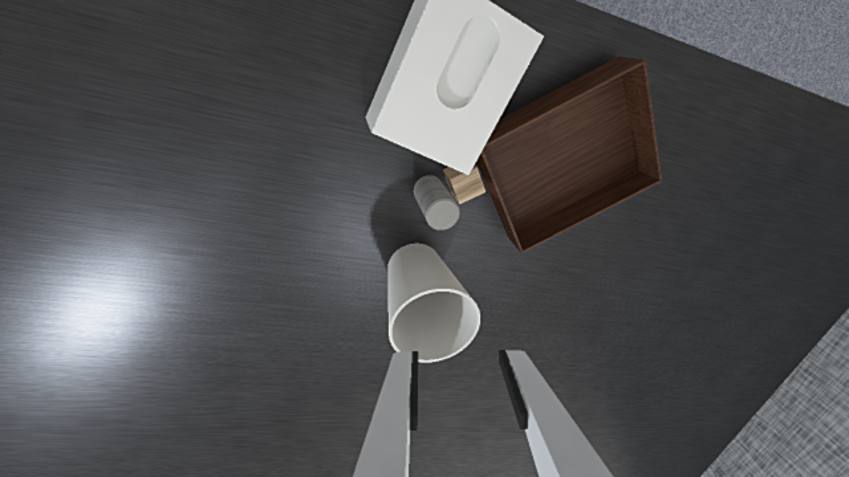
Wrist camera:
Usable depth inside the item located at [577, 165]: 4 cm
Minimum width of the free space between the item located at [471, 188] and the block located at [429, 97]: 1 cm
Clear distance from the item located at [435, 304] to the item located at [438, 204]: 4 cm
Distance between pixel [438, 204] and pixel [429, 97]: 10 cm
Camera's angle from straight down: 31 deg
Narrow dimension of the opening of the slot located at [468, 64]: 3 cm
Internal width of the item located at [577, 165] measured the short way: 14 cm
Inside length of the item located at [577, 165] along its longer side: 17 cm
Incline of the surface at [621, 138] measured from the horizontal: 0 deg
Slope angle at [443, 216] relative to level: 0 deg
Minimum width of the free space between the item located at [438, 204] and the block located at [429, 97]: 3 cm
